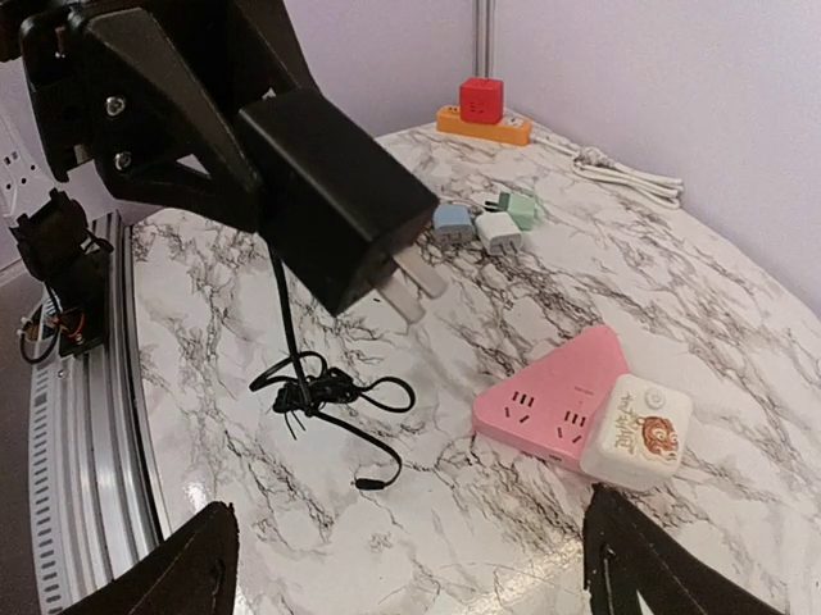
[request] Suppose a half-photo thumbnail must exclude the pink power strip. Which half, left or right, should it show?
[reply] Left
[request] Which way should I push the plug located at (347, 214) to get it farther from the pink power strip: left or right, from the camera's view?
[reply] Left
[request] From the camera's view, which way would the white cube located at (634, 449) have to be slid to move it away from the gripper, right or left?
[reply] Right
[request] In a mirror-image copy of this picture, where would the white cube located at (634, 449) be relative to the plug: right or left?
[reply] Left
